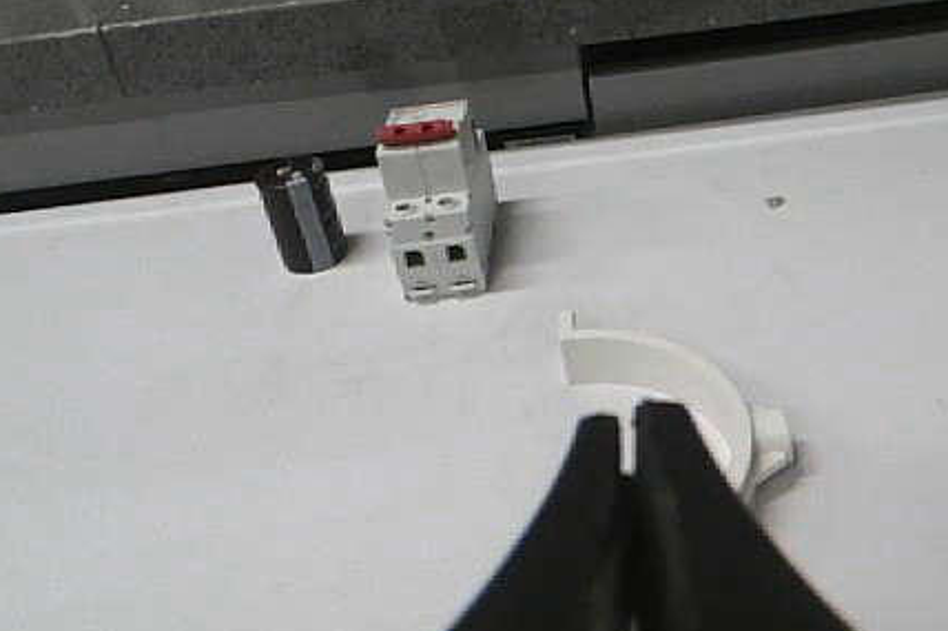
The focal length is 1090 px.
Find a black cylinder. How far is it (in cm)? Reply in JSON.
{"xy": [293, 187], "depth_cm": 47.4}
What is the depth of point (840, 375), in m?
0.389
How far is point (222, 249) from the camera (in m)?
0.525
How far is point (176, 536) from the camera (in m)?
0.361
